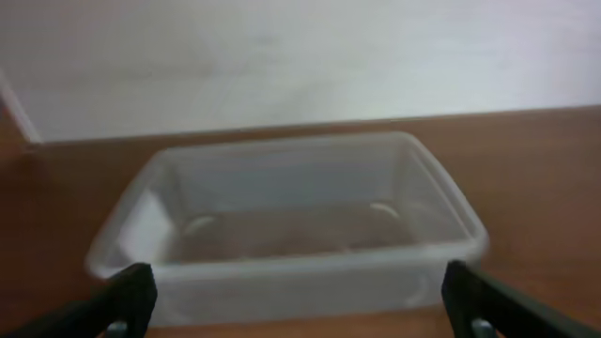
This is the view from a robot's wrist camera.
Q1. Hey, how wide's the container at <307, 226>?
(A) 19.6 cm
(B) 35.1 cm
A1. A

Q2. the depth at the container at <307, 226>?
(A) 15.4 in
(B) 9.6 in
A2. A

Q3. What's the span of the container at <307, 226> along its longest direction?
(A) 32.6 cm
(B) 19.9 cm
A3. A

